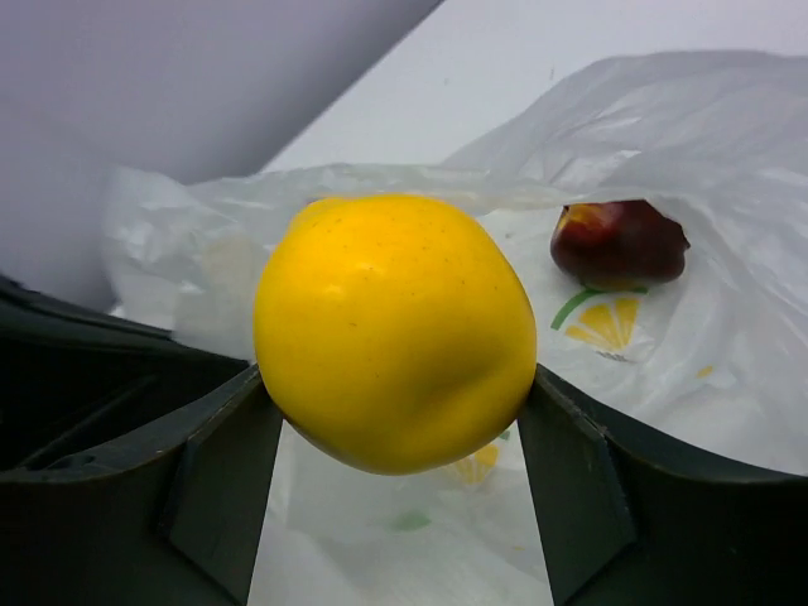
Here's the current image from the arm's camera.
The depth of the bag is 0.315 m.
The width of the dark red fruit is 0.057 m.
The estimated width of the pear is 0.066 m.
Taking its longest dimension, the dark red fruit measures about 0.089 m.
